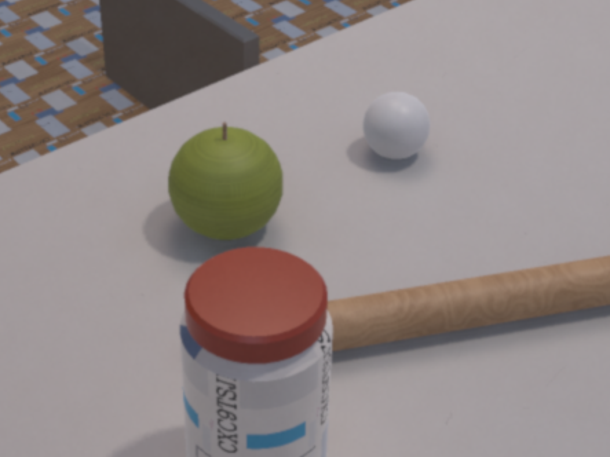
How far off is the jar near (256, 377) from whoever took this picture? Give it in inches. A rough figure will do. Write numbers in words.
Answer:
Nineteen inches.
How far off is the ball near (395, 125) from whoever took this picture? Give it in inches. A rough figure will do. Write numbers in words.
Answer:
Twenty-eight inches.
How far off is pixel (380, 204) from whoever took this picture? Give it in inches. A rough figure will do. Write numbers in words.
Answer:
Twenty-eight inches.
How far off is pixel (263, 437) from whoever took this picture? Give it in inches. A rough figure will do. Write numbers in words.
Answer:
Twenty inches.
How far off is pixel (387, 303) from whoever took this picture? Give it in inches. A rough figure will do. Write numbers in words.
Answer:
Twenty-four inches.
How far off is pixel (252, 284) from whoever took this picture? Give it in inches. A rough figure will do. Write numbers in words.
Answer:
Twenty inches.
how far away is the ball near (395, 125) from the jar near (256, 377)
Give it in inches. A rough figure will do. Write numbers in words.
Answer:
Eleven inches.
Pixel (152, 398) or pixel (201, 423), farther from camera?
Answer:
Pixel (152, 398).
